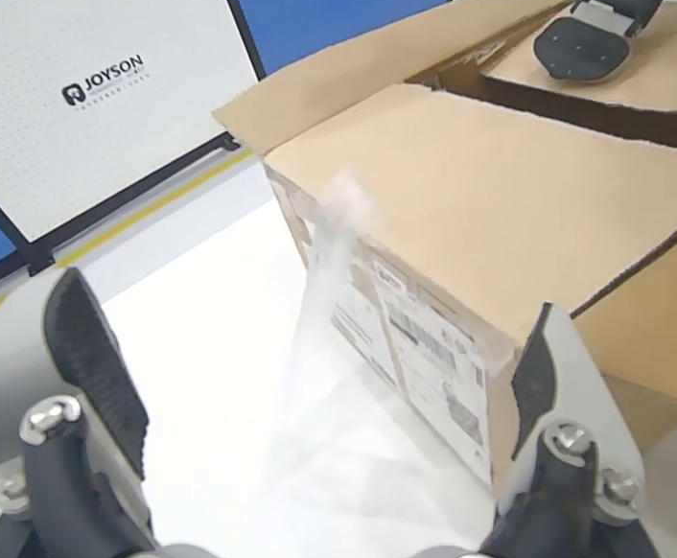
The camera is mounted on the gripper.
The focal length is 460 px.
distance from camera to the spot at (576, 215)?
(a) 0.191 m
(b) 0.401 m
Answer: a
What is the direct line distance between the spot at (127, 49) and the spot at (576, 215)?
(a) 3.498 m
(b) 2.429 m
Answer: b
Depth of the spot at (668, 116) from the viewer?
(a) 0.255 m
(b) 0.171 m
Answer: a
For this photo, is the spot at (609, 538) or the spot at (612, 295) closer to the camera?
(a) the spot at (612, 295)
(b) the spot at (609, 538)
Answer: b
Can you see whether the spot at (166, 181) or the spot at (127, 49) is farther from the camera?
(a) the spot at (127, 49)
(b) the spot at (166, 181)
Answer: b
